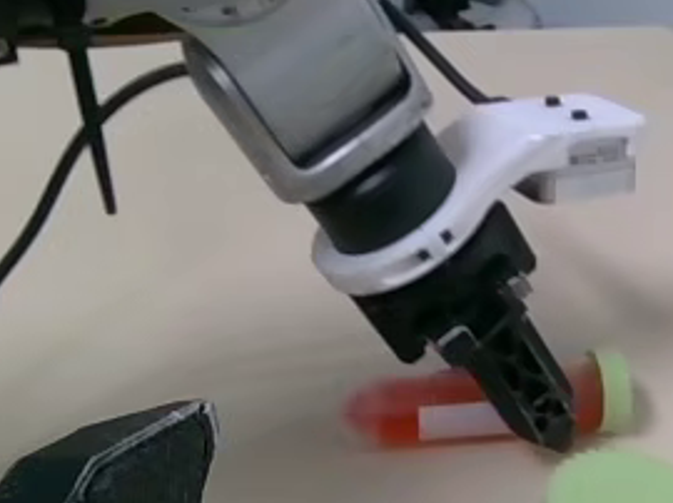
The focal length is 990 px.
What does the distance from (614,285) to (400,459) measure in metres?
0.165

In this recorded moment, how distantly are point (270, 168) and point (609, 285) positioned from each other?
225 millimetres

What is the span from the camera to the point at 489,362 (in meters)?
0.336

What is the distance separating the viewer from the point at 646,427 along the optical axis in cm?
37.2

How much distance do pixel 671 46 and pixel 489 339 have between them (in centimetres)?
55.8

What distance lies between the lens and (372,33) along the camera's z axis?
0.294m

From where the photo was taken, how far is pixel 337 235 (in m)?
0.324

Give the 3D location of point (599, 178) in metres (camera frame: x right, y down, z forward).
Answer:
(0.092, -0.026, 0.342)

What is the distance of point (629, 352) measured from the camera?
41.6cm

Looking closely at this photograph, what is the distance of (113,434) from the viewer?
3.33 inches

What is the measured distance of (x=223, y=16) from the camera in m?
0.271

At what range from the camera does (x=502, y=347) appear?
13.32 inches

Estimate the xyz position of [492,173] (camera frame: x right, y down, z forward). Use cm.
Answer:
(5.1, -2.5, 32.0)

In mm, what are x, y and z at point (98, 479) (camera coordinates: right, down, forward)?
(-18, 17, 75)

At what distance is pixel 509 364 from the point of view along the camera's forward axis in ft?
1.112
